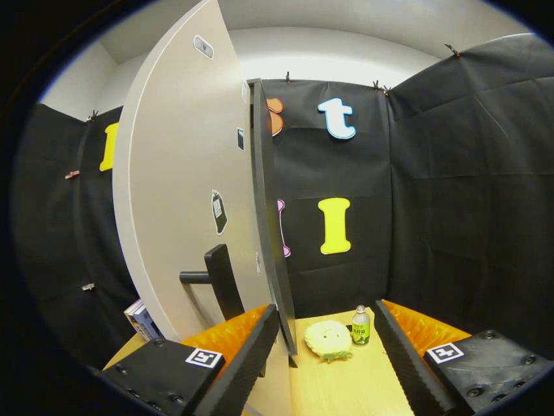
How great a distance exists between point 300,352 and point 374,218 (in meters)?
0.791

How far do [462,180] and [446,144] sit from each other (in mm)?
195

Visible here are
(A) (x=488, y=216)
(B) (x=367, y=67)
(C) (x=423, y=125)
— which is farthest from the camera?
(B) (x=367, y=67)

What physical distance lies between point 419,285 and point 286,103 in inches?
48.41

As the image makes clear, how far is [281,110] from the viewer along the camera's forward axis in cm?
95.0

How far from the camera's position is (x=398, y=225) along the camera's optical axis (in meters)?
0.958

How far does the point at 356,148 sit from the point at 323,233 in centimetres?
51.8

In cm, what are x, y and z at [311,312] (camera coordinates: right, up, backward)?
(15.3, -62.6, -98.4)

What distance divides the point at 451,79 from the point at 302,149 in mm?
807

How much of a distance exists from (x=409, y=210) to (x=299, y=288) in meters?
0.703

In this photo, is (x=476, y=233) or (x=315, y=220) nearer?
(x=476, y=233)

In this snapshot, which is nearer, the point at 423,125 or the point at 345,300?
the point at 423,125

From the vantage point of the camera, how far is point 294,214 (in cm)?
96.7

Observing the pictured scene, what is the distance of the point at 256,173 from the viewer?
42.1 cm

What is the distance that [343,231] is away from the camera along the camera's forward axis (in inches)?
38.91

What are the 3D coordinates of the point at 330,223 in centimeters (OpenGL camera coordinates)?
(24.9, -8.3, -98.3)

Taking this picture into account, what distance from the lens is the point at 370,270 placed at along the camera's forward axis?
3.287 feet

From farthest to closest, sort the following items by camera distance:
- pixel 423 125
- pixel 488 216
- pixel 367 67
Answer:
pixel 367 67 → pixel 423 125 → pixel 488 216

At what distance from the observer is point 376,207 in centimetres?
99.6

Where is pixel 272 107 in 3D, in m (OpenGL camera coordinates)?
(-0.045, 0.559, -0.947)

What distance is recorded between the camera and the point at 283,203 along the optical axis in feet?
3.145

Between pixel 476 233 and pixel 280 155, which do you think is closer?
pixel 476 233

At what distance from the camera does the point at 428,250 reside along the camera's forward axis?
776 mm
